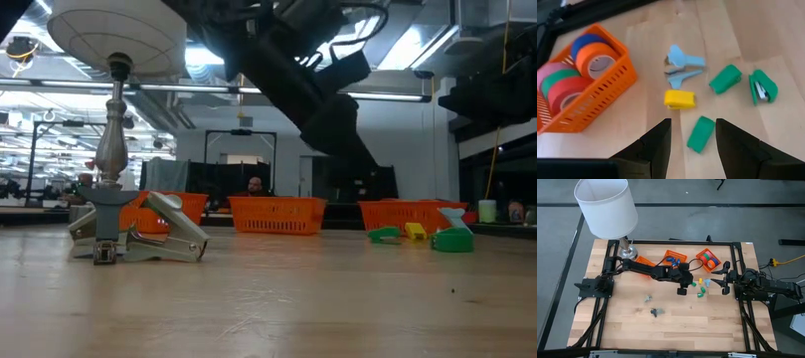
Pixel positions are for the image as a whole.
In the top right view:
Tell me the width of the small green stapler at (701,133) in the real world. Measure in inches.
My estimate is 0.8in.
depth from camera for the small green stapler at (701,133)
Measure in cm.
Estimated at 18.2cm.
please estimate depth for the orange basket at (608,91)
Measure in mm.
Maybe 238mm.
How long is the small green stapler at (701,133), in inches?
1.5in.
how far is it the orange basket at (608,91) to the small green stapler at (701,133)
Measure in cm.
14.3cm
